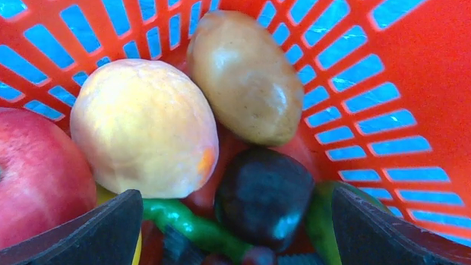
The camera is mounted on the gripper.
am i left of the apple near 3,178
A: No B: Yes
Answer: A
